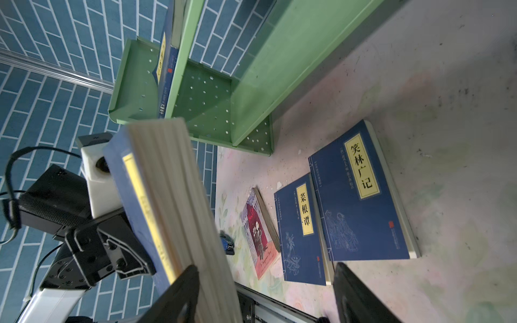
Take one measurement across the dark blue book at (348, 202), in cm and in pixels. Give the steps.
True size ≈ 12.5 cm
Edge pixels: (320, 213), (395, 186)
Size in pixels = sqrt((395 - 320)^2 + (213 - 186)^2) = 80 px
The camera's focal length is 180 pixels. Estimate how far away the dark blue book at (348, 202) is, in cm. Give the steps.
Distance from the camera = focal length * true size / size in pixels = 180 * 12.5 / 80 = 28.1 cm
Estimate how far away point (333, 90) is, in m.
0.365
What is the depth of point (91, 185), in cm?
16.9
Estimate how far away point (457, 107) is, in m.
0.211
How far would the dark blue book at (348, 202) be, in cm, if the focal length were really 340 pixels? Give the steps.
Distance from the camera = focal length * true size / size in pixels = 340 * 12.5 / 80 = 53.1 cm
